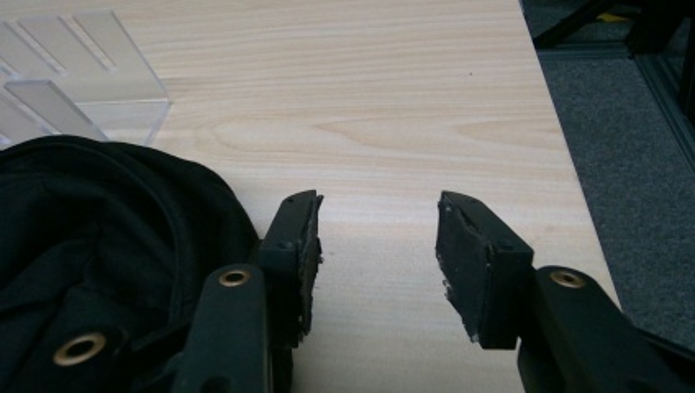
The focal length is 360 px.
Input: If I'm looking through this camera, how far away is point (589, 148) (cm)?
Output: 86.8
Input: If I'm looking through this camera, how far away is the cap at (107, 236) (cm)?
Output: 15.9
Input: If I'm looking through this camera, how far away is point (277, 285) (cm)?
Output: 7.6
